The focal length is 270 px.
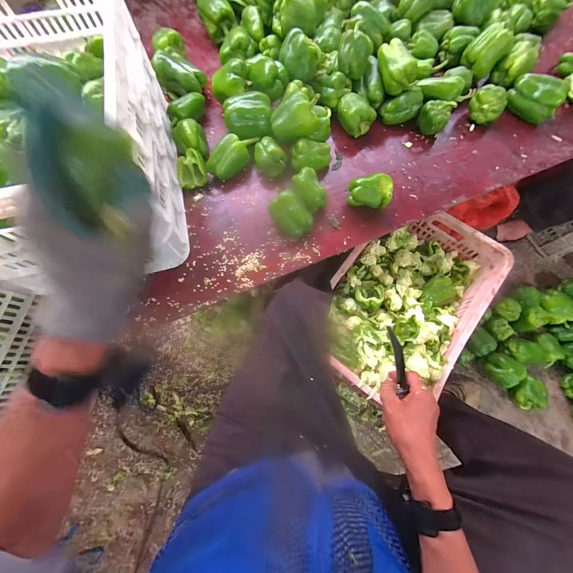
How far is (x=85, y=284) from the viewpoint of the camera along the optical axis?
0.210 m

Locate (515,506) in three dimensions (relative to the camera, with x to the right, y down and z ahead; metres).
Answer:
(0.366, 0.352, 0.427)

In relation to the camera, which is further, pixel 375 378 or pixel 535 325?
pixel 535 325

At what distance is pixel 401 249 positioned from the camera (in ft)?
2.595

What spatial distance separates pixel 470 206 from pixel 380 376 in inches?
26.74

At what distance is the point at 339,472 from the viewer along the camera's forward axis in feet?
1.363

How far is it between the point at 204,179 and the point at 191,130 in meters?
0.118

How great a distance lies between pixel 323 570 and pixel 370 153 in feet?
2.620

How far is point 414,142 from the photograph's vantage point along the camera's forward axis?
72.3 cm

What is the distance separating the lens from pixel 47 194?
7.07 inches

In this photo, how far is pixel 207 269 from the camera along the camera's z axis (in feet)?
1.942

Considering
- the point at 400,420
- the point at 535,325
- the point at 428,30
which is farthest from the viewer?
the point at 535,325

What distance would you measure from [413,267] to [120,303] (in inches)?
30.54

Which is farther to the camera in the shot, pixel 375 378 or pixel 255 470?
pixel 375 378

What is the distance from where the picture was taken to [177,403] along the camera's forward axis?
33.18 inches

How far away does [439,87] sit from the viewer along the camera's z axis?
679 millimetres

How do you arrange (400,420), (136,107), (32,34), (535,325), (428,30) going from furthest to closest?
(535,325) → (428,30) → (32,34) → (136,107) → (400,420)

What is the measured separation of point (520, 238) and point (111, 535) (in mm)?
1638

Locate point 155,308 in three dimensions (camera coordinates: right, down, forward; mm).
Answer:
(-277, 46, 567)

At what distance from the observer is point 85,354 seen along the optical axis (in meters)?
0.230

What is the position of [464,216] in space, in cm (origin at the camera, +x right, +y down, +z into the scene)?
(61.1, -24.2, 91.7)

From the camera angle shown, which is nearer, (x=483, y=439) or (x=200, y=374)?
(x=483, y=439)

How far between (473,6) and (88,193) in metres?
1.142
